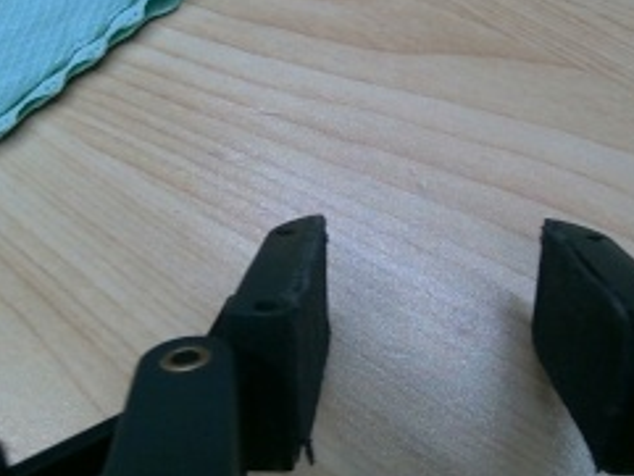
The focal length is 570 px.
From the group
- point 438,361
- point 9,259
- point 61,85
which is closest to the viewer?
point 438,361

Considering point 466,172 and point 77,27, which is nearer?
point 466,172

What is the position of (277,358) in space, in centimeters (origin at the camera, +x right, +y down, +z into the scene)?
(-0.5, 1.5, 7.3)

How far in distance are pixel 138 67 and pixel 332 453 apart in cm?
10.8

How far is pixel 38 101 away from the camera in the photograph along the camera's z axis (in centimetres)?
14.7

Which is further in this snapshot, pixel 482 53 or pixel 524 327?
pixel 482 53

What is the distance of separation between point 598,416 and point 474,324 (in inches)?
1.58

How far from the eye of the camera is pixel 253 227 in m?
0.124

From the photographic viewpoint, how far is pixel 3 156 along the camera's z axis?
0.141 m

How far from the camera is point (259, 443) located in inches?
3.03

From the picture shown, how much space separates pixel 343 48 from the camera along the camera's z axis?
150 mm

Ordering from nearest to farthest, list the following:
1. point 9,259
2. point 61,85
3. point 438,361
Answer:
point 438,361 < point 9,259 < point 61,85

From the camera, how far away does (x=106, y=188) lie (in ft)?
0.437

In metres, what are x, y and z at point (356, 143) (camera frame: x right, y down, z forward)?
(0.010, -0.022, 0.133)

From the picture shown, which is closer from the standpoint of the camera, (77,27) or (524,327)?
(524,327)

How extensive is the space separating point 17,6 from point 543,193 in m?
0.149

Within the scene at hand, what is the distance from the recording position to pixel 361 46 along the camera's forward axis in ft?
0.492

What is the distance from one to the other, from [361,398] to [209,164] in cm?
6.4

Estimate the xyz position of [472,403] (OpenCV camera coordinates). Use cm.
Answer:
(2.8, 3.0, 10.0)

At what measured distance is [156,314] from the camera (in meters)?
0.116

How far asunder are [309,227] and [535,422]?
5.3 centimetres

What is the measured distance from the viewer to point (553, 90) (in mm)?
137

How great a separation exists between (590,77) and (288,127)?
0.077 meters
